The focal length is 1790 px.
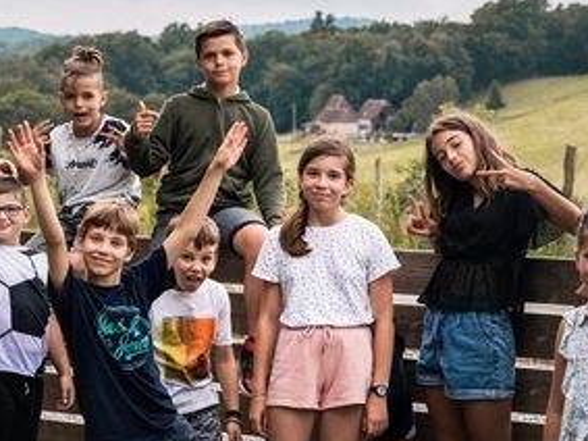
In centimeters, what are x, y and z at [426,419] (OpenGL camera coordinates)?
(56, -83, -751)

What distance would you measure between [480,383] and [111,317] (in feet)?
4.73

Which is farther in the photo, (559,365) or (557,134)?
(557,134)

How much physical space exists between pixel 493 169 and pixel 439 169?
0.74ft

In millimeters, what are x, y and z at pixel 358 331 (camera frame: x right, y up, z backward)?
(245, -423, -6828)

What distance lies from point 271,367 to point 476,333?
2.64 ft

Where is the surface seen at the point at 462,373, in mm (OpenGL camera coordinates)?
(646, -586, -6894)

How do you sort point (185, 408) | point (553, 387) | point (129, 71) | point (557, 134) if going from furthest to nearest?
1. point (557, 134)
2. point (129, 71)
3. point (185, 408)
4. point (553, 387)

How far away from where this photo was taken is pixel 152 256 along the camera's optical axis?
679cm

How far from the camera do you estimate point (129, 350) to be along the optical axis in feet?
21.8

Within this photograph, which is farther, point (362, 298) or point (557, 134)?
point (557, 134)

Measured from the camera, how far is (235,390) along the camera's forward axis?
7.21 m

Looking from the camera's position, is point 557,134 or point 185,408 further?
point 557,134

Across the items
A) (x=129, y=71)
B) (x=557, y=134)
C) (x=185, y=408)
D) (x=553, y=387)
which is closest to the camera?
(x=553, y=387)

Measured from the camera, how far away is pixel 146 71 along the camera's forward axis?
57002 mm

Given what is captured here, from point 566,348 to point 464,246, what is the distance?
1108 mm

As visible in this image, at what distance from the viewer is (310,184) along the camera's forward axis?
6753mm

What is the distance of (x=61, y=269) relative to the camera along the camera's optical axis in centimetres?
661

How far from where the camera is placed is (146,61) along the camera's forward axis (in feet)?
190

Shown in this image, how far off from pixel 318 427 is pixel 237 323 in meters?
0.87

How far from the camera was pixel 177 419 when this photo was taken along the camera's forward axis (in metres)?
6.86

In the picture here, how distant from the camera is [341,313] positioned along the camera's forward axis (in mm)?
6799

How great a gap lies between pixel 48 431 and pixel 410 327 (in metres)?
2.19
